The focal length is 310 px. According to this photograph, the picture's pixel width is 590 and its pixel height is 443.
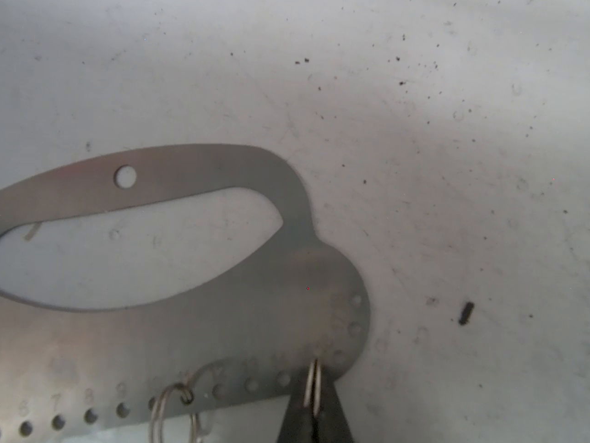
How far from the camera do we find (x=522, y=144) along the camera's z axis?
10.6 centimetres

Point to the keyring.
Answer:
(156, 434)

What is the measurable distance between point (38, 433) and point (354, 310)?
0.11 m

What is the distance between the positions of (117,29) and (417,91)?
11.7 cm

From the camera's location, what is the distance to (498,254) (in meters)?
0.10

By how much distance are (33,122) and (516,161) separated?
0.578ft

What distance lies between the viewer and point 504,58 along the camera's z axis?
0.365ft

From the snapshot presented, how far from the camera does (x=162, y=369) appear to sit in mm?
103

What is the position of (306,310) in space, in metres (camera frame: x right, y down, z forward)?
(0.004, 0.027, 0.103)

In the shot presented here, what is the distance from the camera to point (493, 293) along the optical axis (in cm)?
10.0

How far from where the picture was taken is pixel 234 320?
10.3 cm

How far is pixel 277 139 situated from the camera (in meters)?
0.11

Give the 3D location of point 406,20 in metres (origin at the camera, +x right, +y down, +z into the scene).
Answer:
(0.043, -0.072, 0.116)

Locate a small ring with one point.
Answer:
(315,372)

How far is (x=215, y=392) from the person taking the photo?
101mm

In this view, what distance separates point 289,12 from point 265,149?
5.3cm
